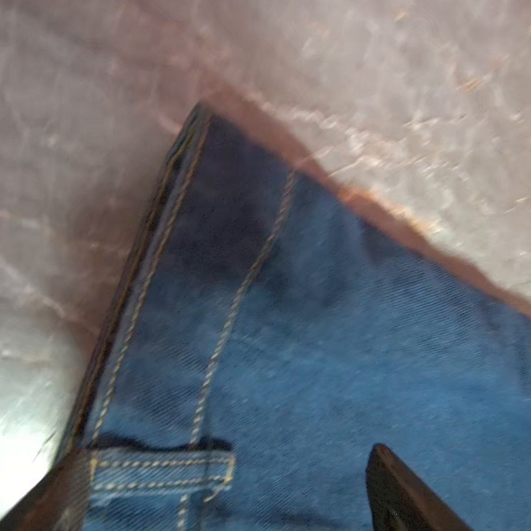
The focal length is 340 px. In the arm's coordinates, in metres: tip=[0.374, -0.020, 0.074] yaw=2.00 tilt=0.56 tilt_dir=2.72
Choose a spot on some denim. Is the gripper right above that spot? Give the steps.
Denim: at (524, 426)
Going straight down, the gripper lands at: (172, 393)
Gap right in the picture ≈ 0.251 m
Gap up in the picture ≈ -0.067 m
Picture right, in the arm's axes = (cos(yaw), sin(yaw)) = (cos(2.00), sin(2.00)) = (-0.416, 0.909)
Picture up, in the arm's axes = (-sin(yaw), cos(yaw)) = (-0.909, -0.416)
Move = gap right * picture right + gap up * picture up = 0.251 * (-0.416, 0.909) + (-0.067) * (-0.909, -0.416) = (-0.044, 0.256) m
Goal = tip + move = (0.374, -0.020) + (-0.044, 0.256) = (0.330, 0.236) m
Distance to move = sqrt((-0.044)^2 + 0.256^2) = 0.260 m
Lined up (within 0.02 m)? 0.260 >= 0.02, so no
